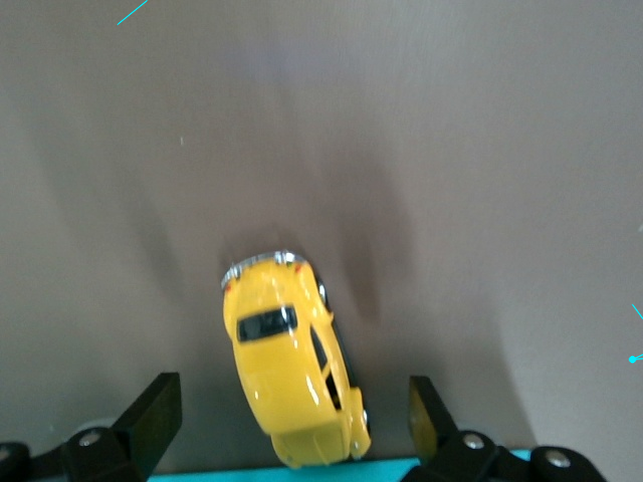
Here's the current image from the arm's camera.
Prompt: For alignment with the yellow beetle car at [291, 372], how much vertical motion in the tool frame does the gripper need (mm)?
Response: up by 11

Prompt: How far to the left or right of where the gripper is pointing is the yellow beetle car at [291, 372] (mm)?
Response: left by 2

